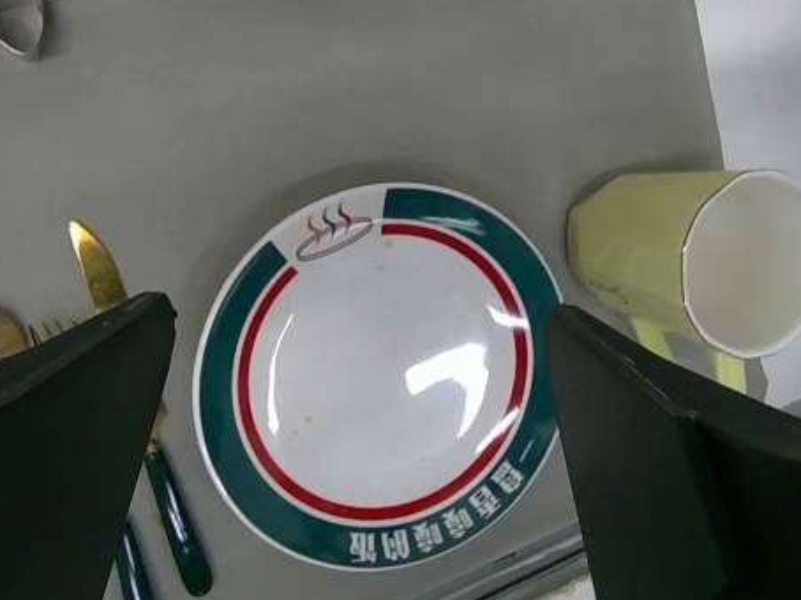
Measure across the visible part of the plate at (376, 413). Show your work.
Real size ≈ 19.8 cm
Edge pixels: (369, 569), (380, 185)
Size in pixels = √((380 − 369)² + (569 − 185)²) = 384 px
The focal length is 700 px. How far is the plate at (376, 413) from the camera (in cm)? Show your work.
Depth = focal length × real size / size in pixels = 700 × 19.8 / 384 = 36.1 cm
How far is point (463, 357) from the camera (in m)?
0.38
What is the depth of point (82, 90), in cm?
31.1
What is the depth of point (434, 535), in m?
0.37
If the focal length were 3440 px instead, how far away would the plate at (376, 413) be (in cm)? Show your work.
Depth = focal length × real size / size in pixels = 3440 × 19.8 / 384 = 177.4 cm
